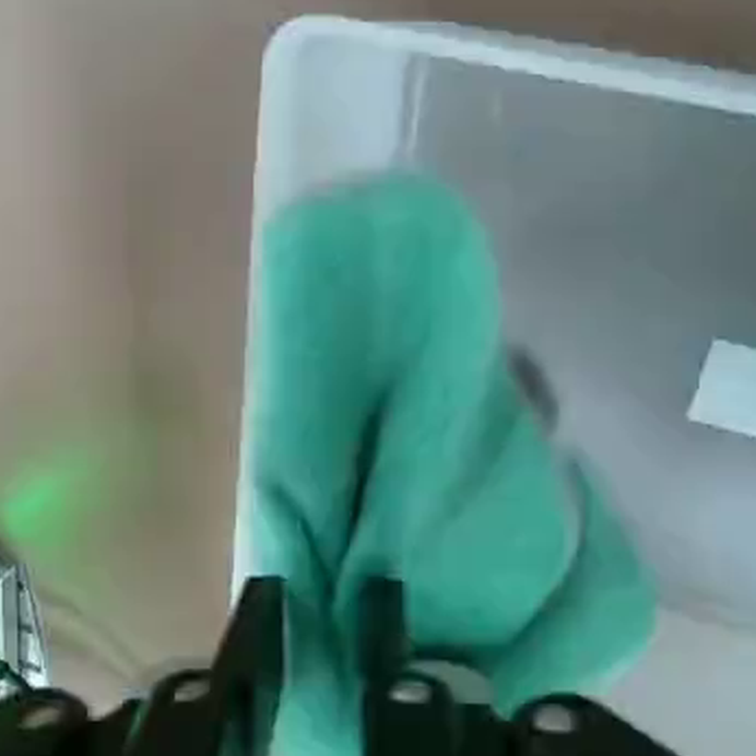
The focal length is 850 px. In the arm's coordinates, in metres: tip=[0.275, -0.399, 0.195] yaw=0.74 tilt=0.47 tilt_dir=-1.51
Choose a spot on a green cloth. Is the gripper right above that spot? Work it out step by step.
Green cloth: pixel (411, 427)
Going straight down, the gripper lands at: (326, 623)
Error right in the image ≈ 0.011 m
Error up in the image ≈ 0.032 m
Image right, in the arm's axes = (cos(yaw), sin(yaw)) = (cos(0.74), sin(0.74)) = (0.738, 0.674)
Image up, in the arm's axes = (-sin(yaw), cos(yaw)) = (-0.674, 0.738)
Move = error right · image right + error up · image up = 0.011 · (0.738, 0.674) + 0.032 · (-0.674, 0.738) = (-0.013, 0.031) m
New position = tip + move = (0.275, -0.399) + (-0.013, 0.031) = (0.262, -0.368) m
Length of the move = √((-0.013)² + 0.031²) = 0.034 m
Lined up (within 0.02 m)? 0.034 ≥ 0.02, so no
